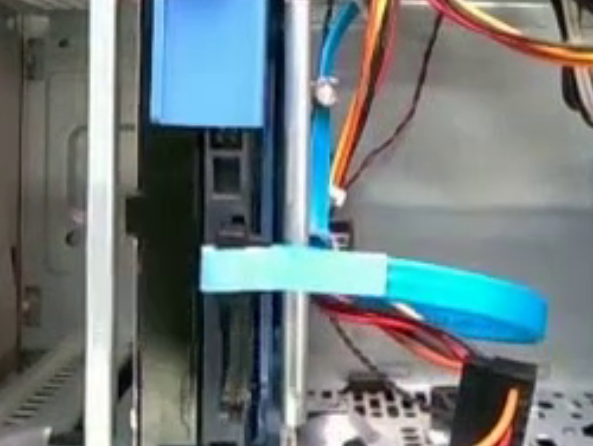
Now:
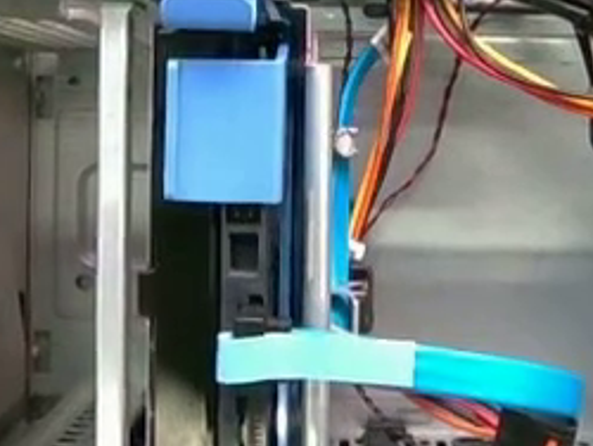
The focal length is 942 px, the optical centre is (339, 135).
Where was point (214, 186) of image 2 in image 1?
[198, 110]
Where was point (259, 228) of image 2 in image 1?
[241, 154]
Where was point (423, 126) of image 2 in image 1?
[403, 86]
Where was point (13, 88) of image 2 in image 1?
[5, 48]
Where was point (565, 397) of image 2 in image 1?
[530, 314]
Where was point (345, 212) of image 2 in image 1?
[325, 160]
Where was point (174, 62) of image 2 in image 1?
out of view
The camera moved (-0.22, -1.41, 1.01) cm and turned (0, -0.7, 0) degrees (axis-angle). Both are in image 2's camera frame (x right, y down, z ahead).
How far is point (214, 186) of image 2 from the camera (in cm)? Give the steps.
In image 1: (198, 110)
Lens distortion: small
Without the rotation = (198, 110) rotated by (0, 0.7, 0) degrees = (210, 110)
Shift in y = 110 - 186 = -76 px
Pixels from centre = 110 - 135 = -25 px
Depth = (focal length * move down - pixels from centre * move ahead) / shift = (942 * (-1.41) - (-25) * 1.01) / (-76) = (-1328.22 - (-25.25)) / (-76) = -1302.97 / (-76) = 17.1 cm
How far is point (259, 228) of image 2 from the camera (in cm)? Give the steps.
In image 1: (241, 154)
Lens distortion: small
Without the rotation = (241, 154) rotated by (0, 0.7, 0) degrees = (253, 154)
Shift in y = 154 - 228 = -74 px
Pixels from centre = 154 - 135 = 19 px
Depth = (focal length * move down - pixels from centre * move ahead) / shift = (942 * (-1.41) - 19 * 1.01) / (-74) = (-1328.22 - 19.19) / (-74) = -1347.41 / (-74) = 18.2 cm
